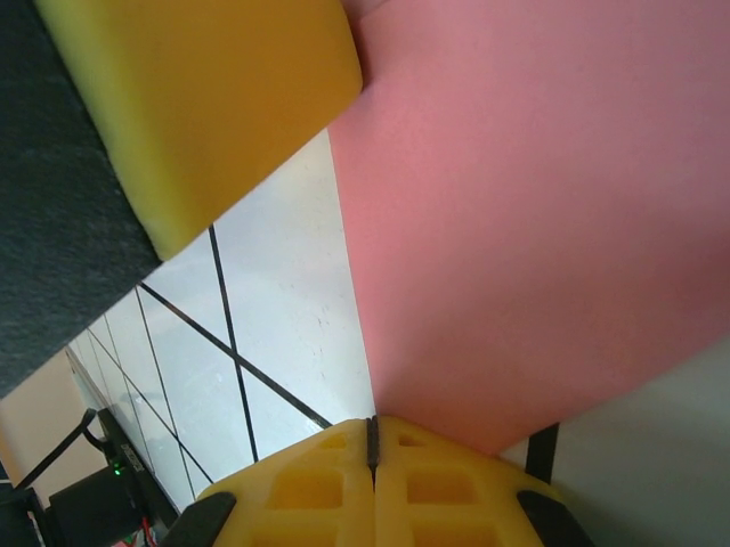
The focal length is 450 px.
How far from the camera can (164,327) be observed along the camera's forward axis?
200mm

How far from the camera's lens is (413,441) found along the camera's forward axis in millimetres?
79

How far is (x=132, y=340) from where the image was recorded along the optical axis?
0.262m

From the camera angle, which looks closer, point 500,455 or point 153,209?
point 153,209

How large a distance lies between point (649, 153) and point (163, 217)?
5.0 cm

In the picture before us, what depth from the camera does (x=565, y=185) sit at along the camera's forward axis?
2.04 inches

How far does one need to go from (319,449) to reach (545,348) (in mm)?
41

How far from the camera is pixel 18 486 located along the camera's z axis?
361mm

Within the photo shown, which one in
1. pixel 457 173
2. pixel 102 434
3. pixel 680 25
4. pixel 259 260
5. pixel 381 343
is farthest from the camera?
pixel 102 434

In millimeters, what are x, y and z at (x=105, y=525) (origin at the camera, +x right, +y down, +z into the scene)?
(-210, 200, 361)

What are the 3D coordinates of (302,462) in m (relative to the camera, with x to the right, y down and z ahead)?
(-0.010, 0.029, 0.072)

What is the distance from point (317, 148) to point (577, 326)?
5.3 cm

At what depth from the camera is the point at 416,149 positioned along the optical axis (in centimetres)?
6.6

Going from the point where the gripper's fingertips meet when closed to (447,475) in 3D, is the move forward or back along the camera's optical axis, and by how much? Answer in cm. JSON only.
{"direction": "back", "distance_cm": 2.3}

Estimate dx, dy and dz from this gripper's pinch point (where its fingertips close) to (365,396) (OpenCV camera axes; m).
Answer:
(-0.002, -0.009, 0.004)

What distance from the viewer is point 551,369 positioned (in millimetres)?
61

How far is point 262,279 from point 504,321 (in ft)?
0.227

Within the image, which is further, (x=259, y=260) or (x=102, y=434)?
(x=102, y=434)

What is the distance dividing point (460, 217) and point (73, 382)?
2.413ft

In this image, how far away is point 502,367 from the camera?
0.219 feet

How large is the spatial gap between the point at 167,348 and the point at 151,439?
0.516ft

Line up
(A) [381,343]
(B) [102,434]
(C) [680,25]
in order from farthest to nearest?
(B) [102,434] → (A) [381,343] → (C) [680,25]

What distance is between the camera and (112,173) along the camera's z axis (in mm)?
45

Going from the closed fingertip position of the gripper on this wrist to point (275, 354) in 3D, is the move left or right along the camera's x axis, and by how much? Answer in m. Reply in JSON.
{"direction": "left", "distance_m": 0.026}

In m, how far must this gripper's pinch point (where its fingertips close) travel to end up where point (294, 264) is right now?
0.042

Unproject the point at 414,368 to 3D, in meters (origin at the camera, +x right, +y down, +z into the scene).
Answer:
(0.009, 0.016, 0.082)

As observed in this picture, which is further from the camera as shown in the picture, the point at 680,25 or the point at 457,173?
the point at 457,173
